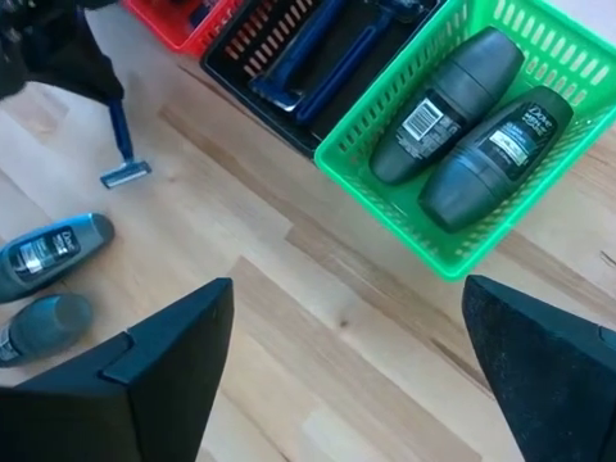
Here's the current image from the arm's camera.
Tell me which of the black basket at (247, 54) and the green basket at (578, 78) is more distant from the lens. Answer in a sentence. -> Out of the black basket at (247, 54) and the green basket at (578, 78), the one further from the camera is the black basket.
Tell me which of the surface at (4, 249) and the surface at (66, 26) is more distant from the lens. Answer in a sentence. -> Out of the surface at (4, 249) and the surface at (66, 26), the one further from the camera is the surface at (4, 249).
Compute the depth of the surface at (575, 213) in camera coordinates. (Unit: cm) Answer in a sentence. -> Seen from the camera, the surface at (575, 213) lies at a depth of 26.4 cm.
how far away is the surface at (594, 194) from the camera in this shot
(Unit: cm) Answer in a sentence. -> The depth of the surface at (594, 194) is 26.2 cm.
Checking: how far is the green basket at (578, 78) from the black basket at (247, 54)? (Unit: cm) Answer in a sentence. -> The direct distance between the green basket at (578, 78) and the black basket at (247, 54) works out to 21.8 cm.
Please report the distance between the lens and the surface at (381, 253). (Unit: cm) Answer in a sentence. -> From the lens, the surface at (381, 253) is about 29.6 cm away.
